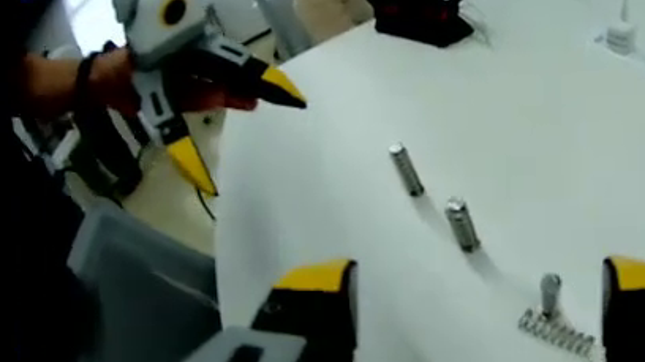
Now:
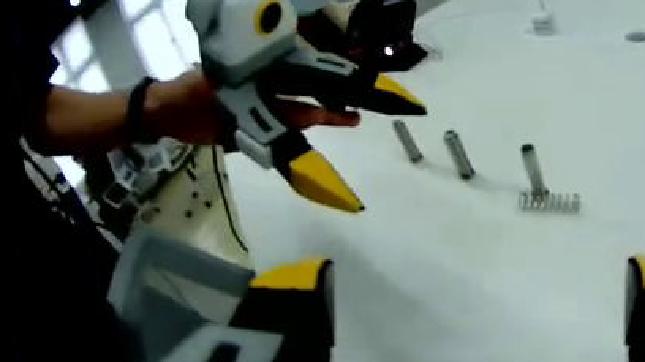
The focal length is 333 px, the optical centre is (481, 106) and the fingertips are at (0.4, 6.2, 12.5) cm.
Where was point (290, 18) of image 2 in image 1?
[195, 10]
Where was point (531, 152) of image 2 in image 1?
[558, 284]
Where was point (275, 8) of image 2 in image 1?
[179, 3]
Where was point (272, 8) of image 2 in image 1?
[176, 3]
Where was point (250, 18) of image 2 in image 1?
[158, 11]
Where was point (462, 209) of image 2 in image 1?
[454, 293]
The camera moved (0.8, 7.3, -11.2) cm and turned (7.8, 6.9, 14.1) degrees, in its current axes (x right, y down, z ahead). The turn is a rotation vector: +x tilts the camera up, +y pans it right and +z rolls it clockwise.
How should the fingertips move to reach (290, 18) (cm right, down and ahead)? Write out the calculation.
Same point in image 1: (195, 10)
Lens distortion: too large to triangulate
Depth by eye ≈ 21.5 cm
Right of the camera ≈ -14.4 cm
Down from the camera ≈ -6.7 cm
From the fingertips = (right, down, depth) - fingertips = (-14.4, -6.7, 21.5) - (0.4, 6.2, 12.5) = (-14.8, -12.9, 9.0) cm
Would closing now pinch that exact spot? no
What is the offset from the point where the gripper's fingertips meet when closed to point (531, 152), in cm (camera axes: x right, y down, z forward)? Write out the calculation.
Same point in image 1: (558, 284)
Lens distortion: too large to triangulate
Depth by eye ≈ 25.8 cm
Right of the camera = (x - centre x) · depth / focal length = (531 - 481) · 25.8 / 333 = 3.9 cm
Down from the camera = (y - centre y) · depth / focal length = (152 - 106) · 25.8 / 333 = 3.6 cm
From the fingertips = (right, down, depth) - fingertips = (3.9, 3.6, 25.8) - (0.4, 6.2, 12.5) = (3.5, -2.6, 13.3) cm
Would closing now pinch that exact spot? no
